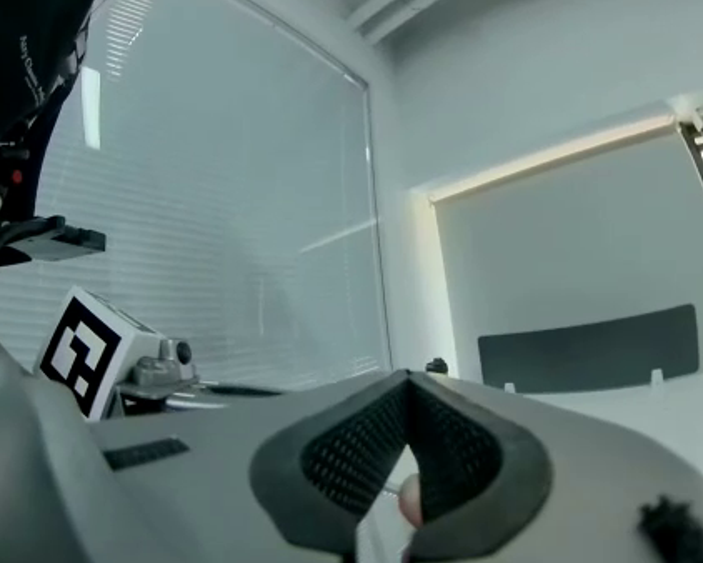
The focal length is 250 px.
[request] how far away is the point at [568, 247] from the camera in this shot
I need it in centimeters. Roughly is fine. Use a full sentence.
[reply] The point at [568, 247] appears at a camera distance of 77 centimeters.
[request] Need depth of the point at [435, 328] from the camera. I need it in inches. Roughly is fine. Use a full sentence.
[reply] The camera sees the point at [435, 328] at a depth of 45 inches.
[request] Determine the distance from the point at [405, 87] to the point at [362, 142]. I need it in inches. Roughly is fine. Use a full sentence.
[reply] The actual distance between the point at [405, 87] and the point at [362, 142] is close to 26 inches.
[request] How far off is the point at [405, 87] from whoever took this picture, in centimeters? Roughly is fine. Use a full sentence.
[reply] In this image, the depth of the point at [405, 87] is roughly 127 centimeters.
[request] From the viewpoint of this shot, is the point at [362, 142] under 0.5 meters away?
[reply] No.
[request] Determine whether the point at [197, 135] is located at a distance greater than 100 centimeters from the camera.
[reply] No.
